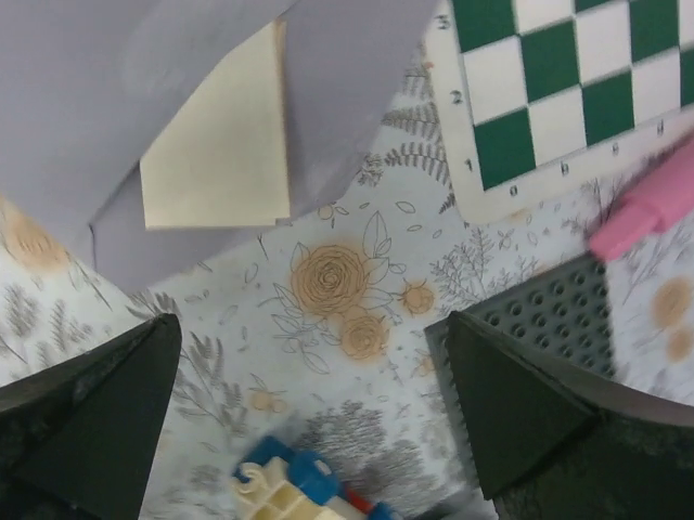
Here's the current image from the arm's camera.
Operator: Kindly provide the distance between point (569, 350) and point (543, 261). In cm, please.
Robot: 6.7 centimeters
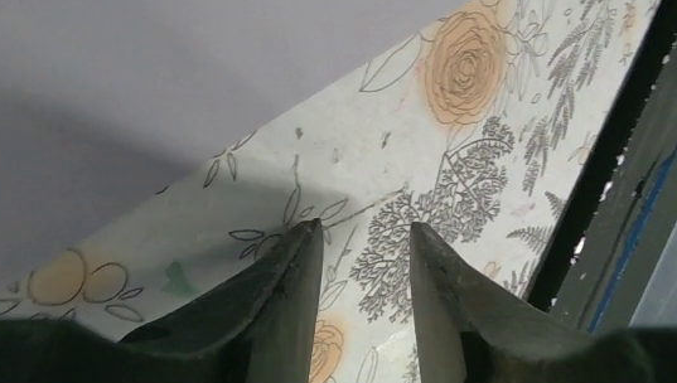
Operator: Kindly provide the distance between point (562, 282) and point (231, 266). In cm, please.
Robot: 19.3 centimeters
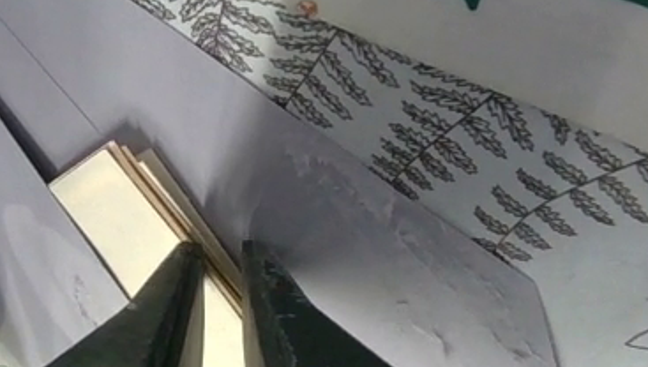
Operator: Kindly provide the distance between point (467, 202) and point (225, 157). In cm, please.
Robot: 4.4 centimeters
